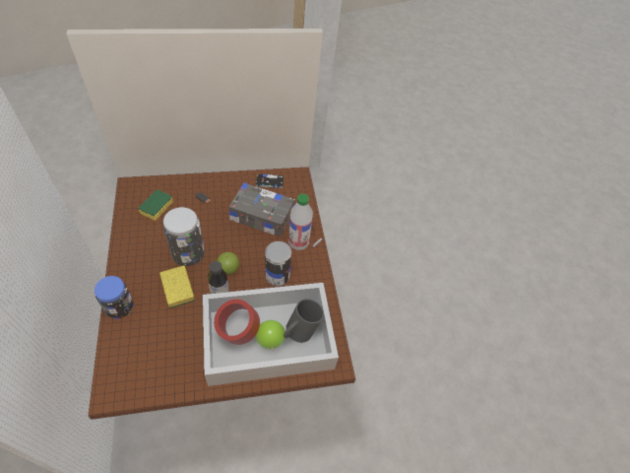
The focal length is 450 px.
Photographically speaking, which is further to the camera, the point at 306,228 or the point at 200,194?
the point at 200,194

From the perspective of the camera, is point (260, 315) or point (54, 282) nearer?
point (260, 315)

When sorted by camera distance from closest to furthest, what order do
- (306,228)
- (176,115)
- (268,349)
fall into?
(268,349)
(306,228)
(176,115)

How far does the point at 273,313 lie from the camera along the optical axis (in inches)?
45.81

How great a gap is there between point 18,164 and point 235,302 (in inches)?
27.12

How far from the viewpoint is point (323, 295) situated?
1127 millimetres

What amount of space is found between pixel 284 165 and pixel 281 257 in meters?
0.513

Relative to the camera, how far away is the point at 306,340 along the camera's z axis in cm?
110.9

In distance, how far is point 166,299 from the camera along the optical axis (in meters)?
1.138

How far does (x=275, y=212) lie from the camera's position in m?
1.292

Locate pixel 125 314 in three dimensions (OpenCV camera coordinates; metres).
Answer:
(-0.470, 0.194, 1.117)

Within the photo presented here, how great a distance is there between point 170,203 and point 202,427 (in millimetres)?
990

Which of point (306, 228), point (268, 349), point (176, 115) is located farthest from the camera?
point (176, 115)

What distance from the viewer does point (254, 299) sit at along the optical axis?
113.2 cm

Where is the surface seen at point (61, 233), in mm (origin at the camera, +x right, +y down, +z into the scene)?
(-801, -11, 1423)

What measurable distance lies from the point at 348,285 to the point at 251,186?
1.080 m

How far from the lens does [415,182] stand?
2.759 metres

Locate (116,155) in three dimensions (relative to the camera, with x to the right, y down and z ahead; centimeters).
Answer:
(-61.3, -25.1, 139.1)

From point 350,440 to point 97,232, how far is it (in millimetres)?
1618

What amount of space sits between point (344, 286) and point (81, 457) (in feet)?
4.286

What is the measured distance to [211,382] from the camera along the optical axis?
1.028m

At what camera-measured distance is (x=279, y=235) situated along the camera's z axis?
4.300ft
